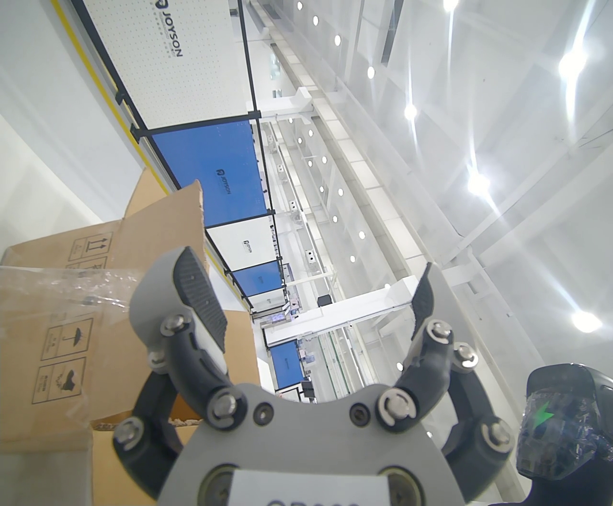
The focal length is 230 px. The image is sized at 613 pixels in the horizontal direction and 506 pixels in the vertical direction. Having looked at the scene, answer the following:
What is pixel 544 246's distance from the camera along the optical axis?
147.61 inches

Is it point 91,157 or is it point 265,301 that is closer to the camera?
point 91,157

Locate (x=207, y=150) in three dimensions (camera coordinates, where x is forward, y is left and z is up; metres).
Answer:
(2.371, 1.114, 1.084)

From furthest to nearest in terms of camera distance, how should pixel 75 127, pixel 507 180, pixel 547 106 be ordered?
1. pixel 507 180
2. pixel 547 106
3. pixel 75 127

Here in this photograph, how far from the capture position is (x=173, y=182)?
2.560 metres

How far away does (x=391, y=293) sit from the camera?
6.378 meters

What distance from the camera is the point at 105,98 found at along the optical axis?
163.2cm

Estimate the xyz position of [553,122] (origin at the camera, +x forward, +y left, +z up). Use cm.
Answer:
(314.2, -371.7, 201.5)

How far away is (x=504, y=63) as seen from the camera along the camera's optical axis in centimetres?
352.4

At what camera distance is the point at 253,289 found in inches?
210.04

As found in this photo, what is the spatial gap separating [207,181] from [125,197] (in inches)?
43.34

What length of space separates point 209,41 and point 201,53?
107 millimetres

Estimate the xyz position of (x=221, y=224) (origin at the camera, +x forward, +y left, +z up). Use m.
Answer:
(3.353, 1.349, 0.420)

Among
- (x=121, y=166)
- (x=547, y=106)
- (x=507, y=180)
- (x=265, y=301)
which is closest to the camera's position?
(x=121, y=166)

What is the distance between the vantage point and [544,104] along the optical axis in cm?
318.0

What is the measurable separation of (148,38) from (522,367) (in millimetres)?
7506

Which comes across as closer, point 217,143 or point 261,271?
point 217,143

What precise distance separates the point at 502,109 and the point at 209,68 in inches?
191.16

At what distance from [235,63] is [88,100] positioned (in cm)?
111.2

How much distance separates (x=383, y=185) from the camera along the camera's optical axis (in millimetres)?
7453

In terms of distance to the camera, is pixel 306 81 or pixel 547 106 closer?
pixel 547 106

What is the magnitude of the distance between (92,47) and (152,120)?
2.029ft

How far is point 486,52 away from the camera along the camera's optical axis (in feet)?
12.273
